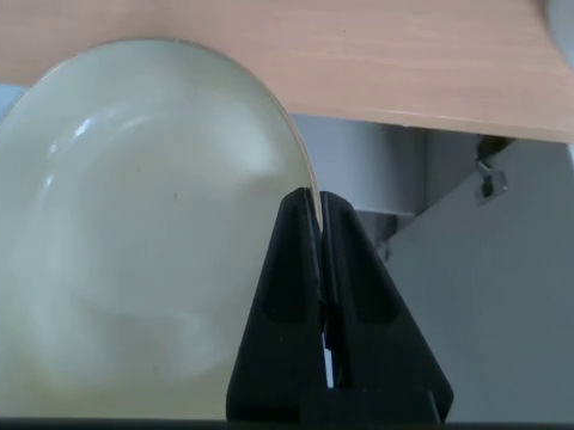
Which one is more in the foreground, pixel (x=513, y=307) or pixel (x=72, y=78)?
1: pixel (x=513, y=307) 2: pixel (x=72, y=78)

2

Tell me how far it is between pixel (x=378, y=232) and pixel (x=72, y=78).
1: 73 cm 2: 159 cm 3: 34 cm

1

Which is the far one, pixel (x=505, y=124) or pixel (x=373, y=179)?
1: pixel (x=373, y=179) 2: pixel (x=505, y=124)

1

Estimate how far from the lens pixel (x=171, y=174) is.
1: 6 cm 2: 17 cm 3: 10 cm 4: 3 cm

2

